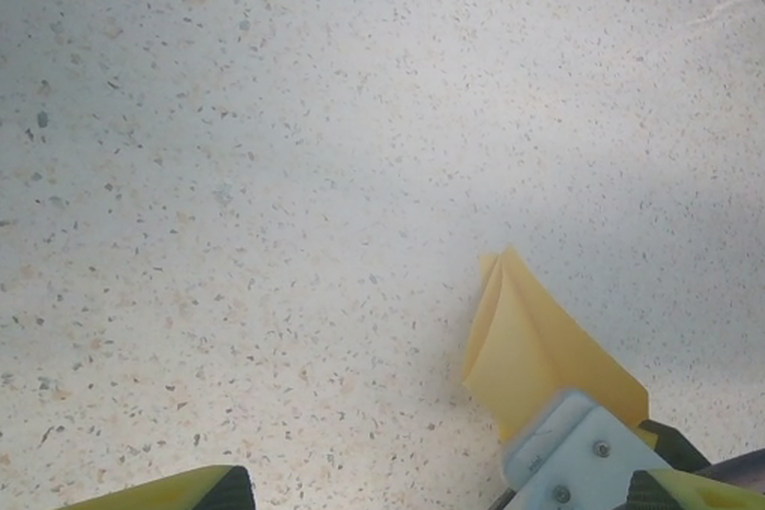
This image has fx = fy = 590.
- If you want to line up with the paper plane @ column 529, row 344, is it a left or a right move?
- right
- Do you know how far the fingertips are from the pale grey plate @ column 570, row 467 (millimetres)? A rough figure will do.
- 112 mm
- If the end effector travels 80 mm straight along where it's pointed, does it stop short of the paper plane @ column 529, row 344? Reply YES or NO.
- YES
